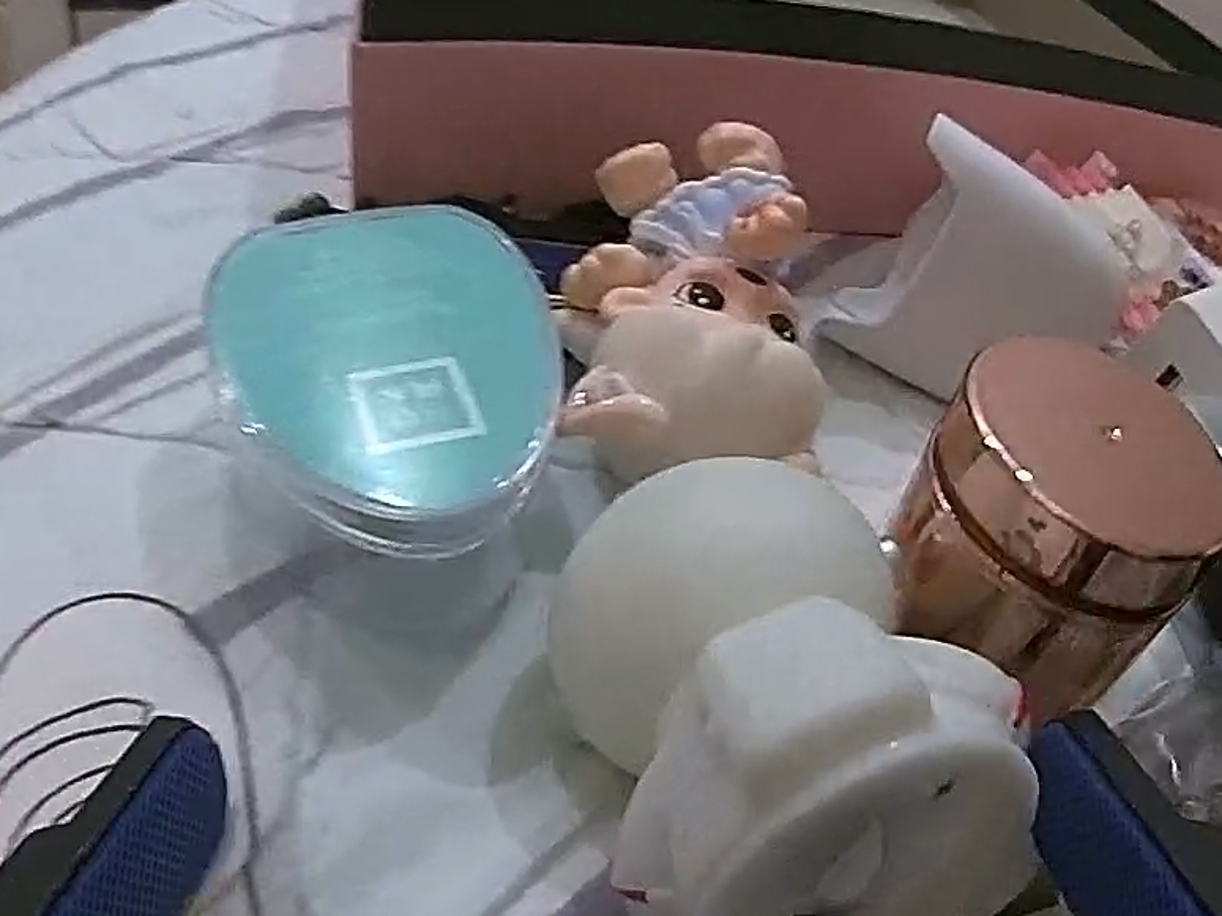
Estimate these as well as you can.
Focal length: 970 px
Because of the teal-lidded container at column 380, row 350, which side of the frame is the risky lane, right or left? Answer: left
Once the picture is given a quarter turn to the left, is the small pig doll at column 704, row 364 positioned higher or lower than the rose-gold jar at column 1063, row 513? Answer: lower
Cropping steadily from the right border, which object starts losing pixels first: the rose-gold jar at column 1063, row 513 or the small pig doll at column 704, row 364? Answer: the rose-gold jar
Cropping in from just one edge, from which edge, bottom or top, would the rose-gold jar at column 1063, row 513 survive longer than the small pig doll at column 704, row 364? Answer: top
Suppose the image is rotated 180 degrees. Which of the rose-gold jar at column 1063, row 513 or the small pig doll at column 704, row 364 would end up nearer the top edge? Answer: the rose-gold jar
